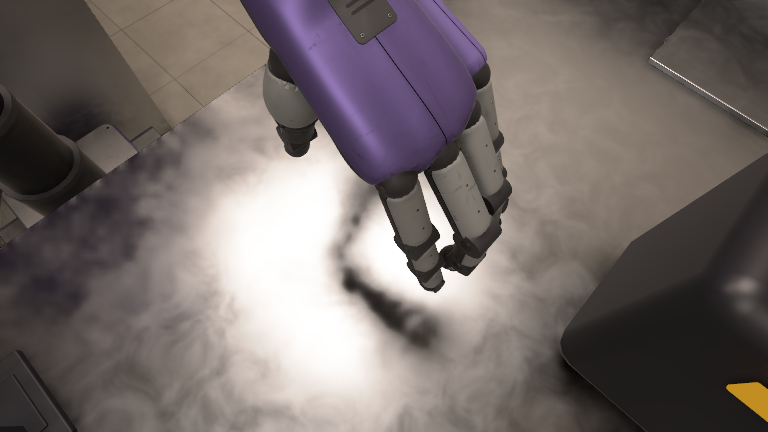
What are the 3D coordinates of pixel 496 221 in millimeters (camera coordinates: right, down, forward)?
(88, 4, 342)

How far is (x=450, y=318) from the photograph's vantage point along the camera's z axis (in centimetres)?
56.7

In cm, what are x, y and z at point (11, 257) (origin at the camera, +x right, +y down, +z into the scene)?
(-49.6, 5.5, 58.1)

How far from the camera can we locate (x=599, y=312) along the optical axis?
461 millimetres

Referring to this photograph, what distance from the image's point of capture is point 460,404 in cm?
52.5

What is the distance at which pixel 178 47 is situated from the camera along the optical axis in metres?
1.916

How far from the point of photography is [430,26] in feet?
0.934

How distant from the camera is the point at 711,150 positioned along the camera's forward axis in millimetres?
691

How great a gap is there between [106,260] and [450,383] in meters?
0.478

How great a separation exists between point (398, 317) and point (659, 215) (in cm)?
41.4

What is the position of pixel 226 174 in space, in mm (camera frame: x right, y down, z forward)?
(-232, -61, 644)

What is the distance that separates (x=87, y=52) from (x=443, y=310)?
1351 mm

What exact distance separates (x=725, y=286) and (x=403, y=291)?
355 mm

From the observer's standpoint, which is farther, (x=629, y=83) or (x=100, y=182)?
(x=629, y=83)

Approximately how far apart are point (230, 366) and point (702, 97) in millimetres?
844

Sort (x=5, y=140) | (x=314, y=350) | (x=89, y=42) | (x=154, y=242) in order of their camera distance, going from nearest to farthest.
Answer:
(x=314, y=350) < (x=154, y=242) < (x=5, y=140) < (x=89, y=42)

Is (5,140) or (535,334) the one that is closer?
(535,334)

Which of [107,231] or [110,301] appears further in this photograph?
[107,231]

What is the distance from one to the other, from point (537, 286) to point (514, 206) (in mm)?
121

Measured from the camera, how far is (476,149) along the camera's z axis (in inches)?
12.52

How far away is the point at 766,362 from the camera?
291mm

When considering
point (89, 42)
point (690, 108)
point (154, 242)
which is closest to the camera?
point (154, 242)

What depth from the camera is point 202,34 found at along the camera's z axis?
195.2 cm
